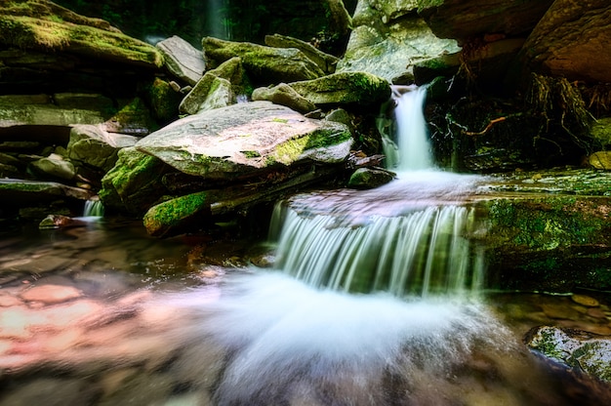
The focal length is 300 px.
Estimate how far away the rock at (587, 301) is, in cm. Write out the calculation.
Edge pixels: (571, 297), (599, 304)
Real span ≈ 25.5 cm
Apparent span = √((599 - 571)² + (304 - 297)²) = 29 px
Distance from the camera = focal length × real span / apparent span = 300 × 25.5 / 29 = 263.8 cm
